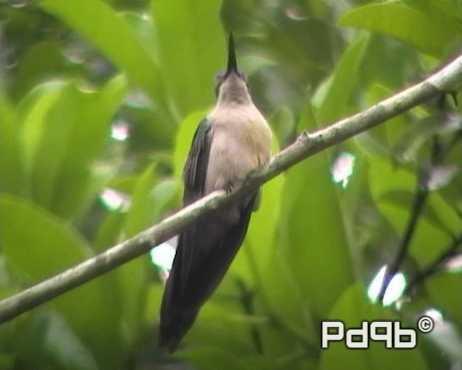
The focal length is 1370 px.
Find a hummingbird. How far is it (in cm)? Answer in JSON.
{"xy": [204, 175], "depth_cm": 52.3}
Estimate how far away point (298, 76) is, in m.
0.55
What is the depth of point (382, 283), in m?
0.49
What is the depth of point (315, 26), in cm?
56.1
